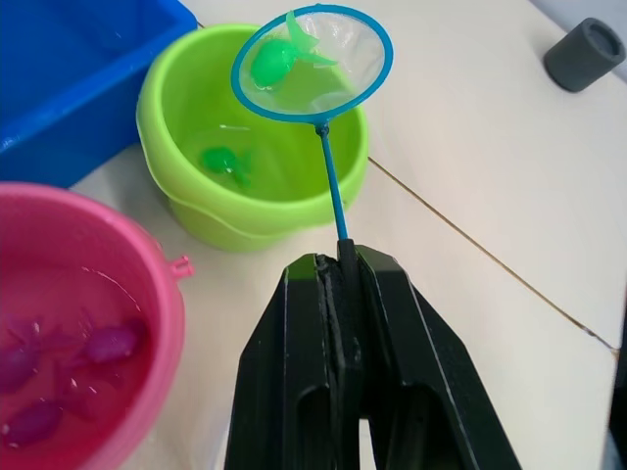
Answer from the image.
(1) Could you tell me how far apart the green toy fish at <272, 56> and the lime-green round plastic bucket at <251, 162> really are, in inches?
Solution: 3.1in
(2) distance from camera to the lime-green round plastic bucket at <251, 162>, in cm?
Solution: 24.6cm
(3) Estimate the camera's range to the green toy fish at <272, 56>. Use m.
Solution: 0.179m
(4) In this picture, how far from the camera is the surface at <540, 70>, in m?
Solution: 0.431m
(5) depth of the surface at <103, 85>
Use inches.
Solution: 6.8in
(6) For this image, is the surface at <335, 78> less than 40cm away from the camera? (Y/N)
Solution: Y
